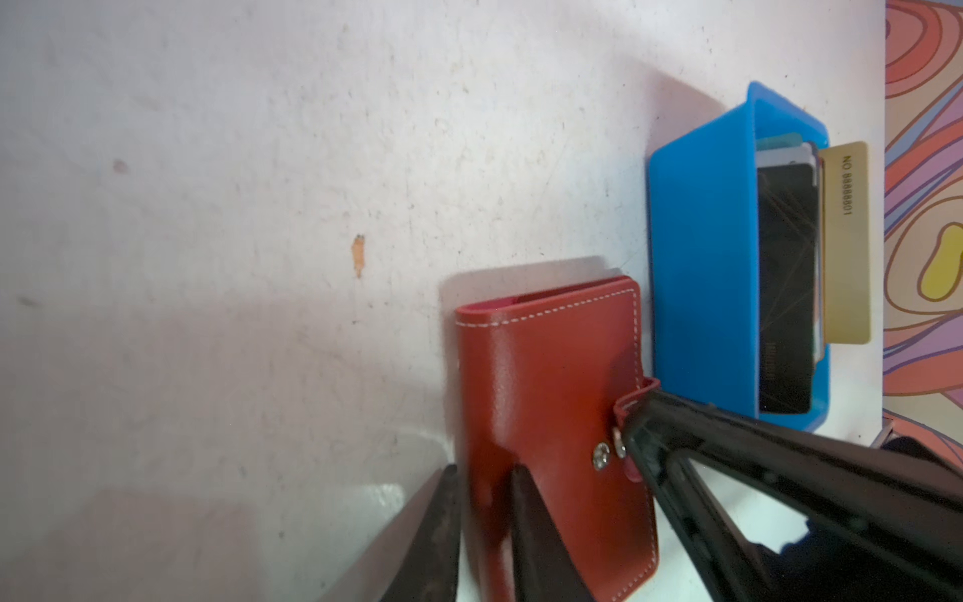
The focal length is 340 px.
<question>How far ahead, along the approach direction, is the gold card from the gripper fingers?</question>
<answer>About 0.085m</answer>
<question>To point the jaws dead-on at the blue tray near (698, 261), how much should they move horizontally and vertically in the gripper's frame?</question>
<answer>0.083m right, 0.041m up</answer>
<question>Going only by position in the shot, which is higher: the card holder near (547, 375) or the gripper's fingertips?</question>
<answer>The card holder near (547, 375)</answer>
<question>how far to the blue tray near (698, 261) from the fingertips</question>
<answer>About 0.109m</answer>
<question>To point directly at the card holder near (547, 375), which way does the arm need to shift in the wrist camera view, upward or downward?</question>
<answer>Up</answer>
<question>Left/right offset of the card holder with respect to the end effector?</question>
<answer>0.019m right</answer>
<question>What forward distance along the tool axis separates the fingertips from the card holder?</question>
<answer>About 0.016m</answer>
